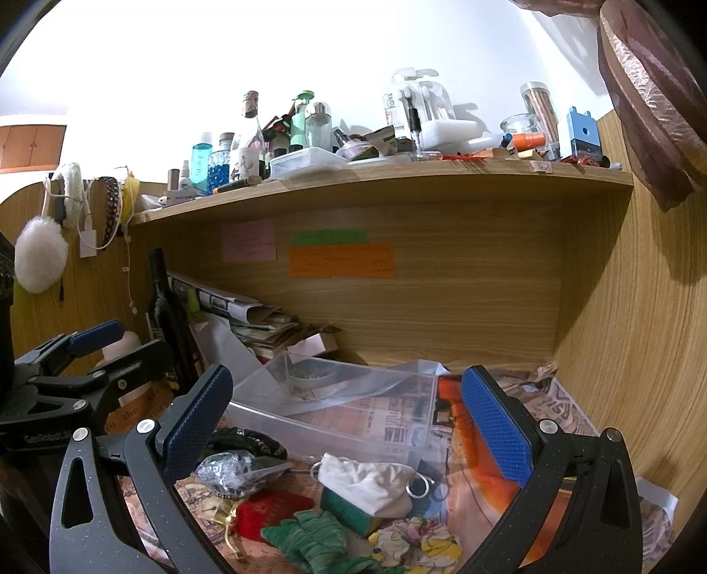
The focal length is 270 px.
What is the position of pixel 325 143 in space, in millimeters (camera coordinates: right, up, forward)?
(-32, 221, 362)

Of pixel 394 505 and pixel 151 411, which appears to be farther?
pixel 151 411

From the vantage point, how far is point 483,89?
0.36m

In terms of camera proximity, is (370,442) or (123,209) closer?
(370,442)

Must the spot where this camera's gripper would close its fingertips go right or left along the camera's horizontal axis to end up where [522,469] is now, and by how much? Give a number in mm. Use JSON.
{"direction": "right", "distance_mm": 50}

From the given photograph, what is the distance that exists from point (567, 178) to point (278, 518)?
17.13 inches

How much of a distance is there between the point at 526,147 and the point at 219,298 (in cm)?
50.4

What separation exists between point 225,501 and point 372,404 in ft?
0.92

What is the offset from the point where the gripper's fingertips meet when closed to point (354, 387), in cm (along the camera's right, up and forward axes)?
(1.2, -12.3, 31.3)

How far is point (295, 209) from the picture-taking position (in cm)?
46.8

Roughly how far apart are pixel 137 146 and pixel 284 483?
1063mm

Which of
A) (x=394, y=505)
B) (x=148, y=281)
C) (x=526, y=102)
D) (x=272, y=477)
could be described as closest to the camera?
(x=394, y=505)

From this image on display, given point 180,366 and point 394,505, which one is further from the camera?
point 180,366

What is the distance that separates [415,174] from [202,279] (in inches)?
22.60

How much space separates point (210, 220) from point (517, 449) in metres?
0.58

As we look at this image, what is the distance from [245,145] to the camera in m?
0.33

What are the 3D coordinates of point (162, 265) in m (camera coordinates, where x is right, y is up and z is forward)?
(-0.307, 0.046, 0.377)

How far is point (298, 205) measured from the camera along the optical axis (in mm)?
412

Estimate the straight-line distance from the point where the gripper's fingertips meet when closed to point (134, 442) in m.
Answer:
0.10

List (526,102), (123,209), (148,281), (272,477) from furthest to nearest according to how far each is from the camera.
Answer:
(148,281) > (123,209) > (526,102) > (272,477)

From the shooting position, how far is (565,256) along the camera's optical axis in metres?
0.36

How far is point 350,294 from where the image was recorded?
0.51 m

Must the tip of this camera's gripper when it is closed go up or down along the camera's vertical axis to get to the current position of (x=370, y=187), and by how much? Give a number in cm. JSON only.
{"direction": "up", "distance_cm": 15.4}

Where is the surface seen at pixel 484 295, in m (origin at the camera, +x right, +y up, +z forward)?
(0.240, -0.004, 0.432)

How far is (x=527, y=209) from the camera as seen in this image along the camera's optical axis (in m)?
0.37

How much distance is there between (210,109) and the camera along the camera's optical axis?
21.48 inches

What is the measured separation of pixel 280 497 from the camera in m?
0.22
